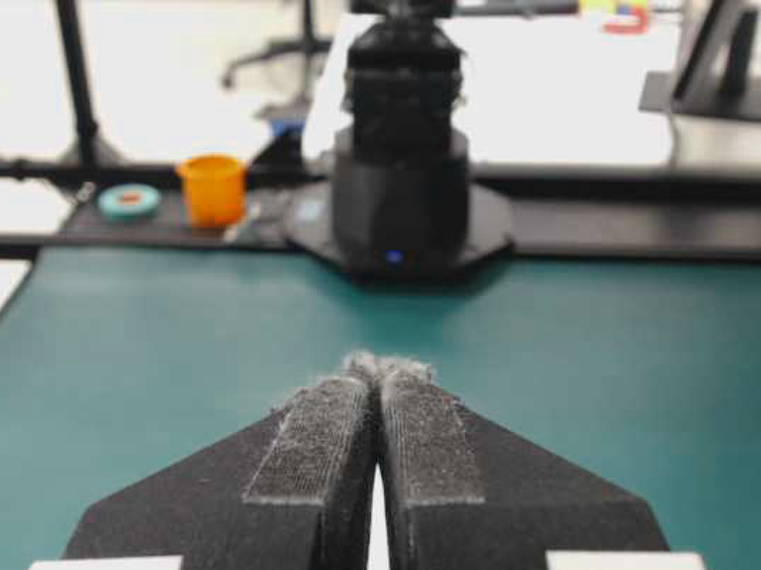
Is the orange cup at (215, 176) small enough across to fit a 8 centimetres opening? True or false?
true

